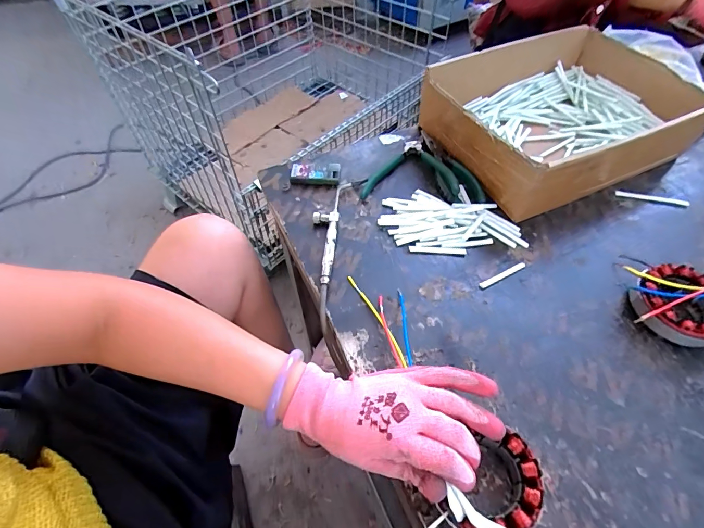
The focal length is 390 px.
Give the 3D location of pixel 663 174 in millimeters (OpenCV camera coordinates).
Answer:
(441, -127, 548)

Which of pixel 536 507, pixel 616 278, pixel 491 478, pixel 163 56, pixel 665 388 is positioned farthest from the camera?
pixel 163 56

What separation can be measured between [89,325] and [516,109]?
0.621 m

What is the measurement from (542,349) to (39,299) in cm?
44.2

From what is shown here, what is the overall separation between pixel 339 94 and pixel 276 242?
2.512 feet

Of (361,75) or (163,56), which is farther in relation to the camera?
(361,75)

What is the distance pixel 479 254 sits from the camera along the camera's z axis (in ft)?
1.505

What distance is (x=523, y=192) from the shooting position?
457 millimetres

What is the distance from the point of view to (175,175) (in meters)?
1.173

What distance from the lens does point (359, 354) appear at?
38.5cm

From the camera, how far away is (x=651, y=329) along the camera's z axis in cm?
39.4

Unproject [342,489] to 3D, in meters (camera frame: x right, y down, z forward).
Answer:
(-0.020, 0.470, 0.809)

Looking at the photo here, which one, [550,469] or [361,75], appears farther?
[361,75]

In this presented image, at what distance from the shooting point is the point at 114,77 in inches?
39.49

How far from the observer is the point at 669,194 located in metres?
0.526

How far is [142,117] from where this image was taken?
1.049m

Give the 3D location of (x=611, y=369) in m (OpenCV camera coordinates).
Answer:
(0.250, 0.102, 0.375)

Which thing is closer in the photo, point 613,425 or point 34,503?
point 34,503

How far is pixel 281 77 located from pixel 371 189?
1.140 metres

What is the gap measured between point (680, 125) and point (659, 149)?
0.038 metres

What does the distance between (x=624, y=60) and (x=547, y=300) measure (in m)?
0.454

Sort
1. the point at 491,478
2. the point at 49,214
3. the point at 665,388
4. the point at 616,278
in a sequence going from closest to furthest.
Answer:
the point at 491,478, the point at 665,388, the point at 616,278, the point at 49,214

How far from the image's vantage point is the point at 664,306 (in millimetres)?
380
